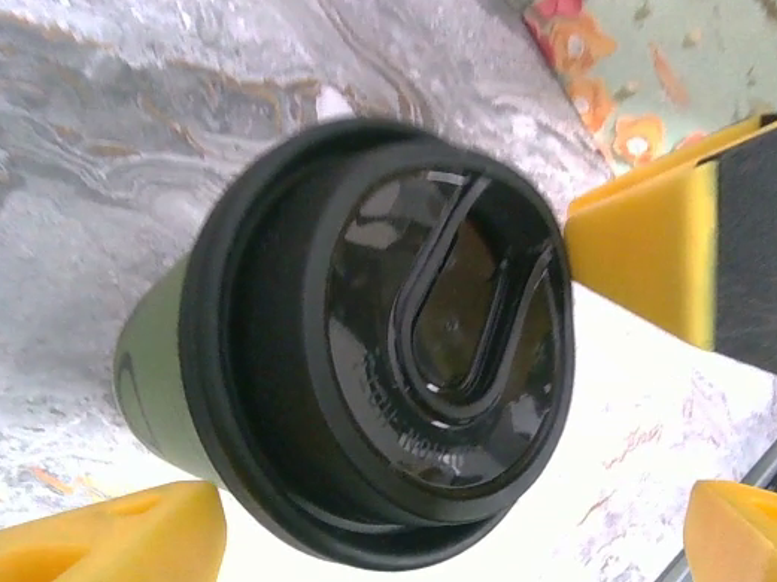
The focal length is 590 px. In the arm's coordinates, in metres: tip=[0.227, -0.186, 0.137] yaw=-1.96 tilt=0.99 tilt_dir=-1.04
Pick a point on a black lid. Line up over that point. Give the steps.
Black lid: at (397, 348)
Spot straight below the gripper: (433, 511)
Offset right in the picture ≈ -0.007 m
Offset up in the picture ≈ 0.026 m
Picture right, in the arm's axes = (cos(yaw), sin(yaw)) = (cos(-1.96), sin(-1.96)) = (-0.379, -0.925)
Picture up, in the arm's axes = (-sin(yaw), cos(yaw)) = (0.925, -0.379)
Move = offset right · picture right + offset up · picture up = -0.007 · (-0.379, -0.925) + 0.026 · (0.925, -0.379) = (0.027, -0.003) m
Goal = tip + move = (0.227, -0.186) + (0.027, -0.003) = (0.254, -0.189) m
Distance to move = √(0.027² + (-0.003)²) = 0.027 m
Lined up before moving (within 0.02 m)? 0.027 ≥ 0.02, so no
